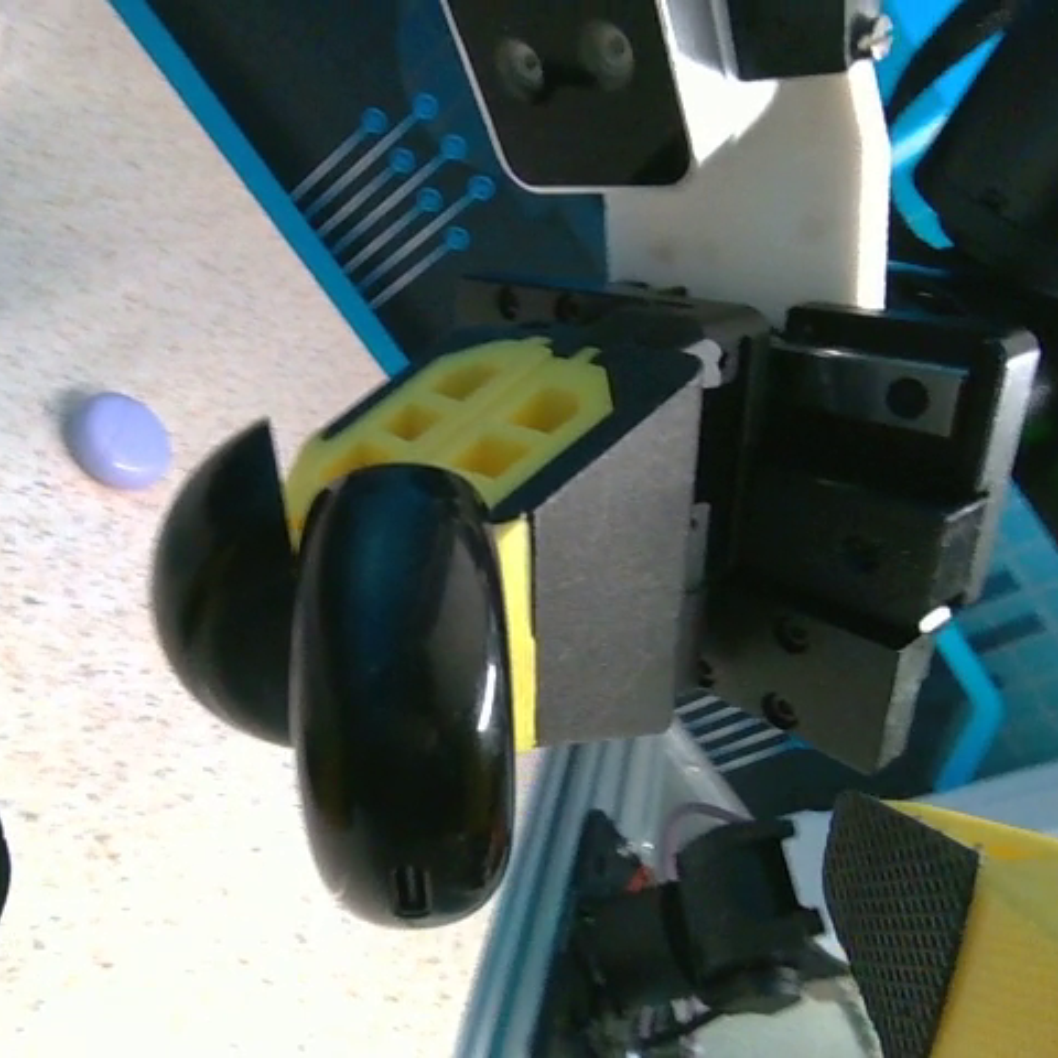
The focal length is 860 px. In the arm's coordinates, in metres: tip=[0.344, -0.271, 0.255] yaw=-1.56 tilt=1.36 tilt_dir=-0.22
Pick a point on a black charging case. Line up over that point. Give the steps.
Black charging case: pixel (393, 706)
Spot straight below the gripper: left of the picture
Offset right in the picture ≈ -0.023 m (measured parallel to the ground, though from here the point appears right of the landing spot)
Offset up in the picture ≈ -0.002 m
Picture right, in the arm's axes = (cos(yaw), sin(yaw)) = (cos(-1.56), sin(-1.56)) = (0.011, -1.000)
Picture up, in the arm's axes = (-sin(yaw), cos(yaw)) = (1.000, 0.011)
Move = offset right × picture right + offset up × picture up = -0.023 × (0.011, -1.000) + (-0.002) × (1.000, 0.011) = (-0.002, 0.023) m
Target = tip + move = (0.344, -0.271) + (-0.002, 0.023) = (0.342, -0.248) m
Distance to move = √((-0.002)² + 0.023²) = 0.023 m
Lined up to begin with (within 0.02 m)? 0.023 ≥ 0.02, so no
